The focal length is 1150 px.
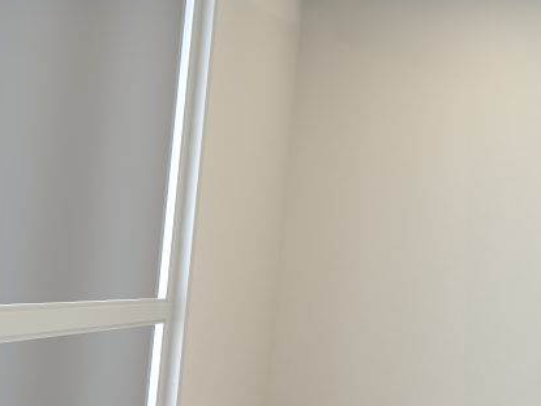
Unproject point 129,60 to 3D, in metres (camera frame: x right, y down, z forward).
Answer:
(-0.47, -0.47, 3.88)

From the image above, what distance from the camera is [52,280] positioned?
3349 millimetres

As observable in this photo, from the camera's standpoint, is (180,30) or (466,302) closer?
(180,30)

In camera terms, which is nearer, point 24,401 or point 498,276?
point 24,401

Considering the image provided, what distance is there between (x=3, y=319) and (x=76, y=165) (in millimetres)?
631

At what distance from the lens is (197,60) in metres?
4.68

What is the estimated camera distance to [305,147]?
6723 millimetres

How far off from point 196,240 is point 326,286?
2072 millimetres

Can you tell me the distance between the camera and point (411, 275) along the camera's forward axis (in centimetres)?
656

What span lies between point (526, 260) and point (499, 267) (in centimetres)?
15

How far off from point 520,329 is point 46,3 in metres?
4.05

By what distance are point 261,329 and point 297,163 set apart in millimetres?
1047

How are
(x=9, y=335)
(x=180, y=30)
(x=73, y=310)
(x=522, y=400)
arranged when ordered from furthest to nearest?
(x=522, y=400), (x=180, y=30), (x=73, y=310), (x=9, y=335)

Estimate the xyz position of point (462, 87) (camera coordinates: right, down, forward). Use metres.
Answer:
(1.10, -0.66, 6.59)

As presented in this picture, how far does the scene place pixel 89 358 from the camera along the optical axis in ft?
12.2

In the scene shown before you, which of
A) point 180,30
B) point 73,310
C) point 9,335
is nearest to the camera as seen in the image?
point 9,335

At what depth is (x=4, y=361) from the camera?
3.06m

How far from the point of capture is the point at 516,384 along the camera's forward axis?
21.0 feet

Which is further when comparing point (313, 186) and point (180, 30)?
point (313, 186)

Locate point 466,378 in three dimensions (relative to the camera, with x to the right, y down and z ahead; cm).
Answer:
(111, 99, 646)

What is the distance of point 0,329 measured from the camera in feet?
9.79

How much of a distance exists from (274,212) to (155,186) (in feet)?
6.99

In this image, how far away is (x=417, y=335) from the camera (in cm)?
653
